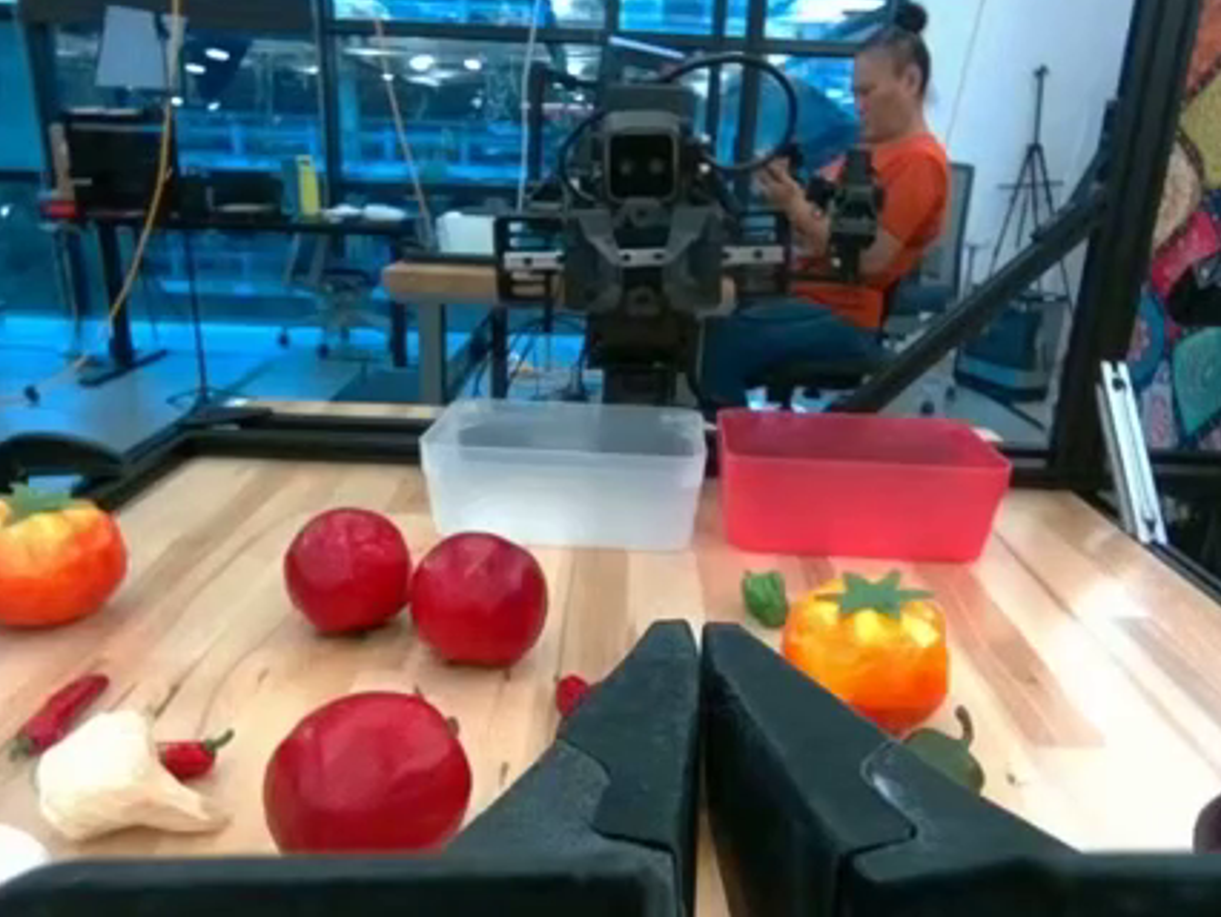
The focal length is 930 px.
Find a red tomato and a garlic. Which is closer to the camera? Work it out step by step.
Red tomato: at (368, 780), depth ≈ 29.2 cm
Garlic: at (107, 789), depth ≈ 32.8 cm
Compare the depths: 29.2 < 32.8
Answer: red tomato
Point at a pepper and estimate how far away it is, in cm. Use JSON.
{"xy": [190, 755], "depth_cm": 37.0}
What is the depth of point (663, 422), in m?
0.660
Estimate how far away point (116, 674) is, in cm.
44.1
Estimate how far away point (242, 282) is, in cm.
400.3
